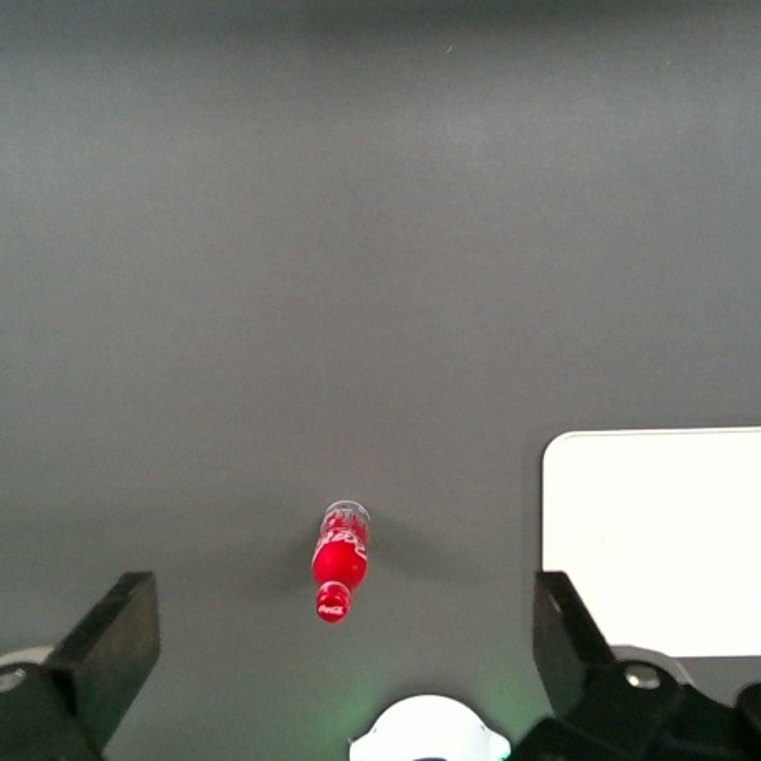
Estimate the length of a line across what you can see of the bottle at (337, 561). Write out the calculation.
Actual size ≈ 5.2 cm
Edge pixels: (312, 560), (366, 563)
Size in the image = √((366 - 312)² + (563 - 560)²) = 54 px
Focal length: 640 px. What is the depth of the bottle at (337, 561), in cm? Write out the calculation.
Distance from the camera = focal length × actual size / size in the image = 640 × 5.2 / 54 = 61.6 cm
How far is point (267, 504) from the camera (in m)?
0.71
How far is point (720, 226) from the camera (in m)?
0.66
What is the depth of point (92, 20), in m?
0.64
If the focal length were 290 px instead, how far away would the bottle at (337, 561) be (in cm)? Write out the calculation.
Distance from the camera = focal length × actual size / size in the image = 290 × 5.2 / 54 = 27.9 cm
